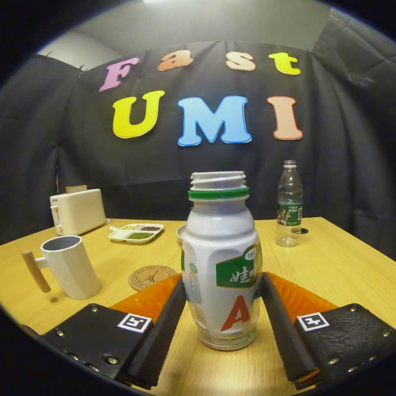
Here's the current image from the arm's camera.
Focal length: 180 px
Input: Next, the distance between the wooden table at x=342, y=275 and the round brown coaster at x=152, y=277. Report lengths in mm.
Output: 335 mm.
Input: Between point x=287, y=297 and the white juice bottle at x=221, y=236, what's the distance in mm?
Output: 64 mm.
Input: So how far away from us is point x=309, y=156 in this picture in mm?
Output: 789 mm.
